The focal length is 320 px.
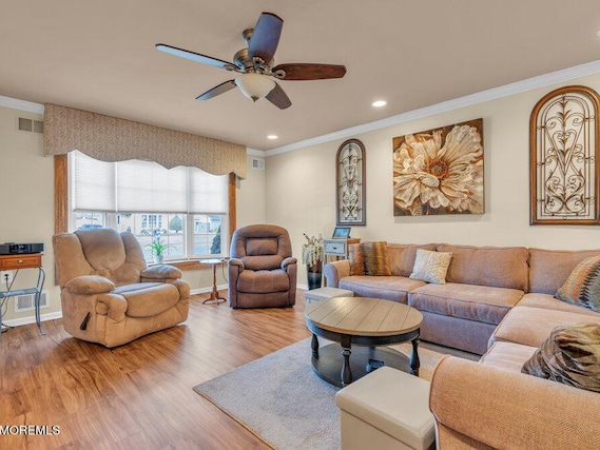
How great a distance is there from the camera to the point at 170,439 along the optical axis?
1.70 meters

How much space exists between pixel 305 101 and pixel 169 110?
1.70 m

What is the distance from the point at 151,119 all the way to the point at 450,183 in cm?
397

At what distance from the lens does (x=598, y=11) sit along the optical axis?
7.15ft

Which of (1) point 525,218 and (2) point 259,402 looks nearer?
(2) point 259,402

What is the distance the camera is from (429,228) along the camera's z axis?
4.06 meters

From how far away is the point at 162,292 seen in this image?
10.7ft

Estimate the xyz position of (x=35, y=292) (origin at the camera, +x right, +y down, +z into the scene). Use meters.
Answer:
(-2.77, 0.71, 3.25)

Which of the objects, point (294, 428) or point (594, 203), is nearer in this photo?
point (294, 428)

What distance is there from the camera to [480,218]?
12.0ft

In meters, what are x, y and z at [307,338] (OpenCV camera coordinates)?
(0.07, 1.15, 3.18)

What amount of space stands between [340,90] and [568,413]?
10.5 ft

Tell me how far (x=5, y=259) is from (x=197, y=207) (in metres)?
2.60

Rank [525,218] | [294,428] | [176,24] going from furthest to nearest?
1. [525,218]
2. [176,24]
3. [294,428]

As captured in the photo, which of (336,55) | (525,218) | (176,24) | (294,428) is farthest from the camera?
(525,218)

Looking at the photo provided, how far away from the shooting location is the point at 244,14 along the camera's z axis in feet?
6.98

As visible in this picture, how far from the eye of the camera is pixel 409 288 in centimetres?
326

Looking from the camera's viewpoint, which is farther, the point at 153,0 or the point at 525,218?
the point at 525,218

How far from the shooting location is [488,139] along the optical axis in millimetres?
3579

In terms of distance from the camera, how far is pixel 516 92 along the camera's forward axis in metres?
3.36

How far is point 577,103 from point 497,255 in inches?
62.7

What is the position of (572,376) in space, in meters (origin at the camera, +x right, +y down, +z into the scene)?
(0.83, 0.47, 0.99)

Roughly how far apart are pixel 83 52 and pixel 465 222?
4162mm
